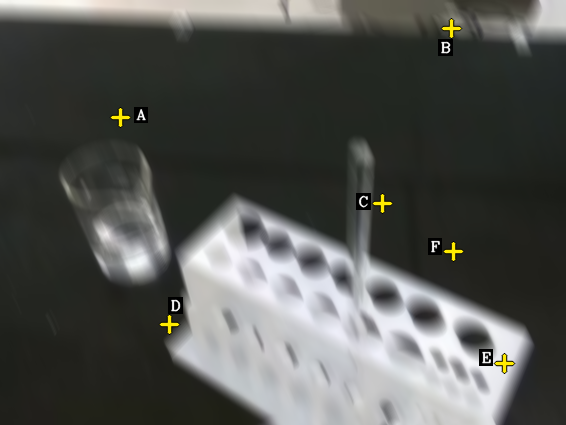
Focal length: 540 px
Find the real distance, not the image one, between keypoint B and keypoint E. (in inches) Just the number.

95

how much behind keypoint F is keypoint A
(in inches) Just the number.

7

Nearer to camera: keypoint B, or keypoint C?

keypoint C

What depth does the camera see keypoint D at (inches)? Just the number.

18

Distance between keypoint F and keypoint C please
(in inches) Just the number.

3

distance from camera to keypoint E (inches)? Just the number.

13

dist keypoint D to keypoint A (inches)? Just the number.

13

